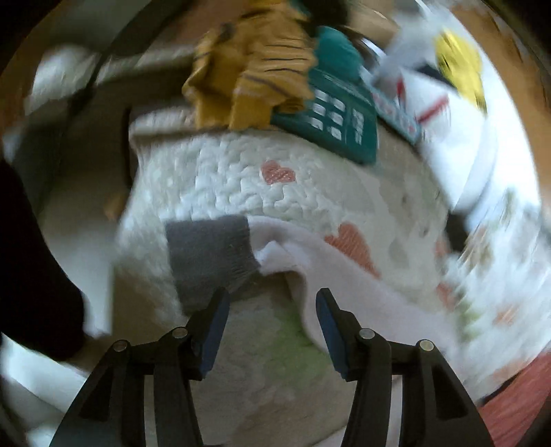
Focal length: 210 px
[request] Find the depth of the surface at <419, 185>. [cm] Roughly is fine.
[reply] Close to 44 centimetres.
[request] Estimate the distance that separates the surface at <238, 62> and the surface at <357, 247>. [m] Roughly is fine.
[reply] My estimate is 0.25 metres.
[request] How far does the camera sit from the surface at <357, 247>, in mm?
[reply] 195 millimetres from the camera.
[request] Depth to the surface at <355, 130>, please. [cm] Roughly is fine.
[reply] Depth: 30 centimetres.
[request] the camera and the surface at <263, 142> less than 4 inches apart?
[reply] no
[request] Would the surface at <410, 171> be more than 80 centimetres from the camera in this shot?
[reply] no
